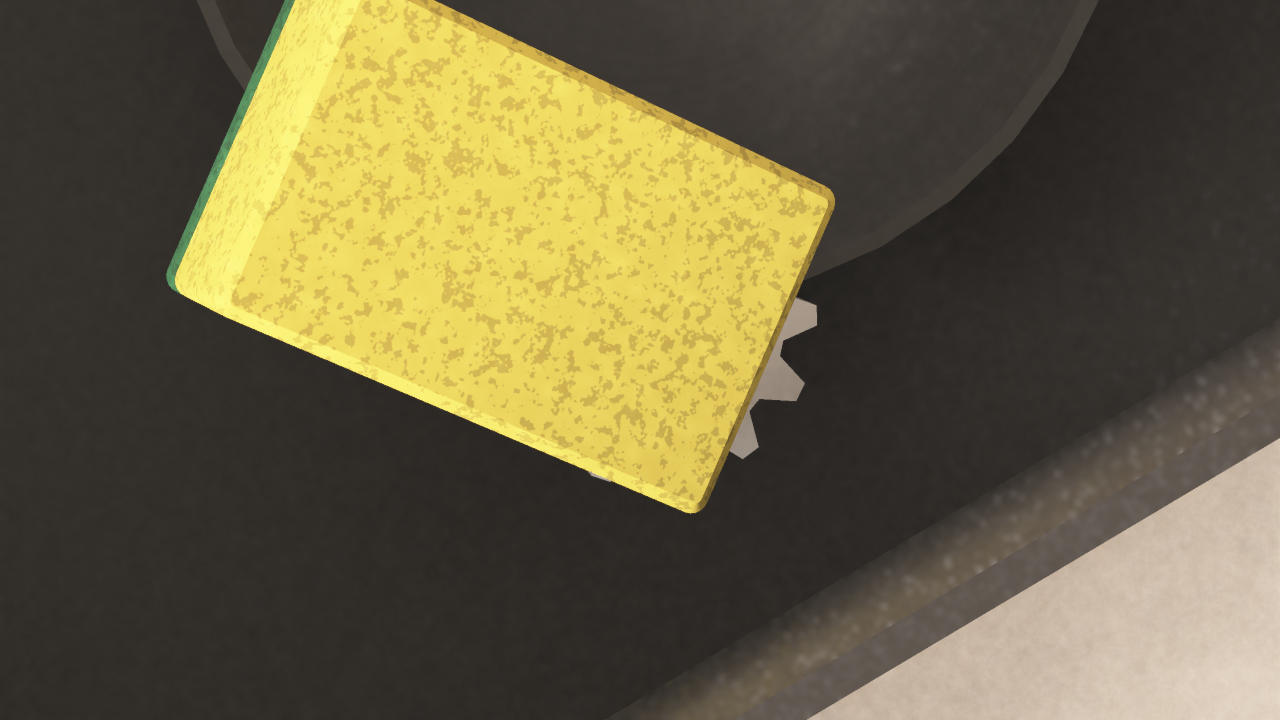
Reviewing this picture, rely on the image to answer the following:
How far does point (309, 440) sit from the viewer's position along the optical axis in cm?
64.7

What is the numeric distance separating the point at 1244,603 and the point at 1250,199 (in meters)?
0.08

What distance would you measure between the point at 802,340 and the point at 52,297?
0.487ft

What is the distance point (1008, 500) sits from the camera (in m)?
0.59

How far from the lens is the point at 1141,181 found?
2.128ft

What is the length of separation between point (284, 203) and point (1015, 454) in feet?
0.64

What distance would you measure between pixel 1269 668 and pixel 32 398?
250 millimetres

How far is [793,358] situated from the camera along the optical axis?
2.124ft

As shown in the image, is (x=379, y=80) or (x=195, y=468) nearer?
(x=379, y=80)

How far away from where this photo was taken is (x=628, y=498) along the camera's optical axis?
64.6cm

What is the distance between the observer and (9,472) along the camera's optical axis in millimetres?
646

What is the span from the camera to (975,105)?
2.002ft

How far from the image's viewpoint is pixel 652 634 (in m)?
0.65

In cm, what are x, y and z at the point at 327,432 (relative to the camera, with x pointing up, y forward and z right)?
(-1.4, 64.7, -6.2)

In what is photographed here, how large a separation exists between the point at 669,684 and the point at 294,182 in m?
0.17

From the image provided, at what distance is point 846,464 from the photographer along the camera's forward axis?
0.65 metres

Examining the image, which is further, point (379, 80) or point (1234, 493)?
point (1234, 493)

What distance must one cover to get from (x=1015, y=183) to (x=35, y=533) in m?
0.20

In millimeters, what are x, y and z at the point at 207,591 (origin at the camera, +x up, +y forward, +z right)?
(-46, 646, -85)

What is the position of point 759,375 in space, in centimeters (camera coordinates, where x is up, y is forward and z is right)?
(-0.3, 53.7, 2.0)
